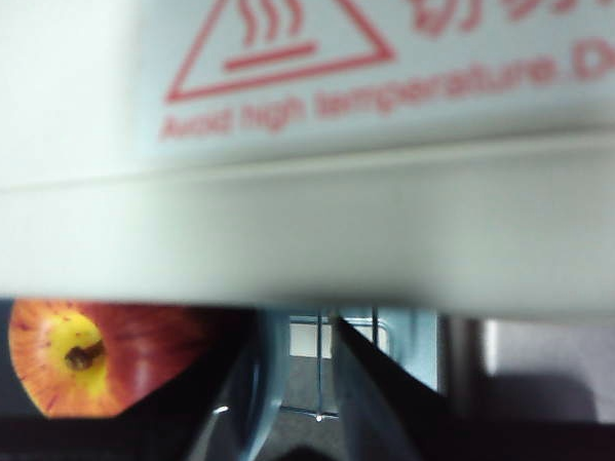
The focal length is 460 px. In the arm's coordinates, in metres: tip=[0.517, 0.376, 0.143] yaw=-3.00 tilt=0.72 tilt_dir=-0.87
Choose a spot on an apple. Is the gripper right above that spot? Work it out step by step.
Apple: pixel (90, 353)
Going straight down, the gripper lands at: (297, 329)
Offset right in the picture: about -0.049 m
Offset up in the picture: about -0.007 m
Picture right, in the arm's axes = (cos(yaw), sin(yaw)) = (cos(-3.00), sin(-3.00)) = (-0.990, -0.141)
Picture up, in the arm's axes = (-sin(yaw), cos(yaw)) = (0.141, -0.990)
Move = offset right * picture right + offset up * picture up = -0.049 * (-0.990, -0.141) + (-0.007) * (0.141, -0.990) = (0.048, 0.014) m
New position = tip + move = (0.517, 0.376) + (0.048, 0.014) = (0.565, 0.390) m
Length of the move = sqrt(0.048^2 + 0.014^2) = 0.050 m
Lined up (within 0.02 m)? 0.050 >= 0.02, so no
